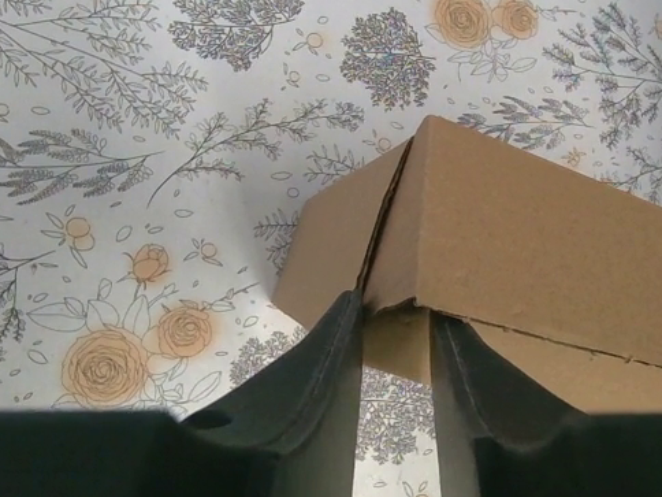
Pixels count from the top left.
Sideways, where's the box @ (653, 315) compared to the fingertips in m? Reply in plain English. Estimate: 0.070 meters right.
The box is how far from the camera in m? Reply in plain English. The depth is 0.162 meters.
